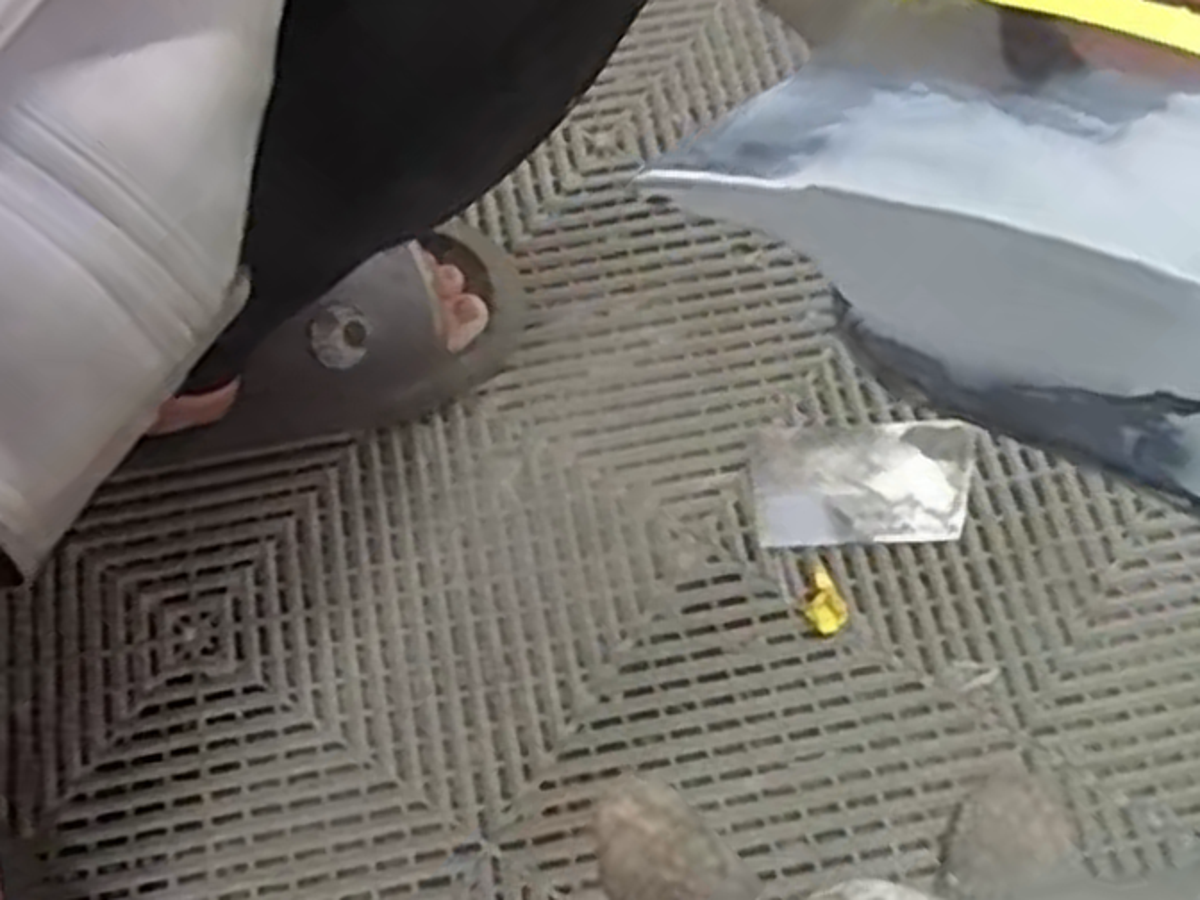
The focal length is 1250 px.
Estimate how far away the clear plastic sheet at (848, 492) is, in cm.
70.7
